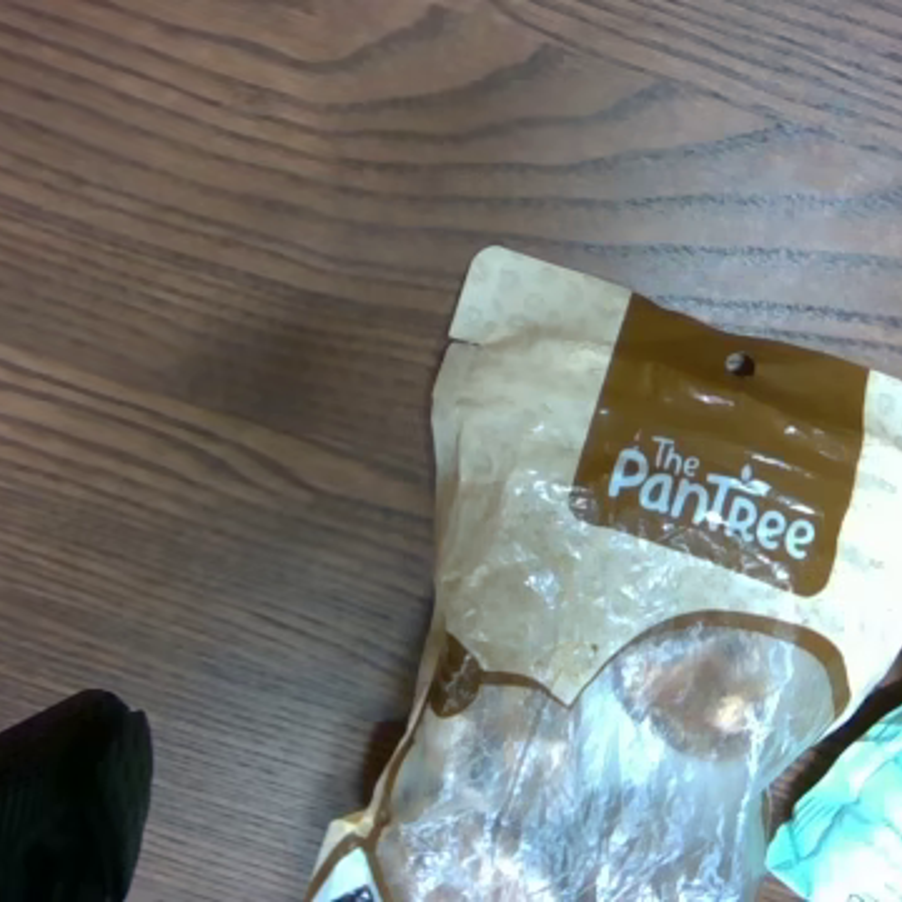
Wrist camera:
**Question:** Do I correct left or right to get aligned with the packet at (715, 497)?
**Answer:** Right.

**Question:** How far forward along the gripper's pointing direction does the packet at (715, 497) sit relative to the gripper's fingertips in m? Roughly is fine.
**Answer:** Around 0.11 m.

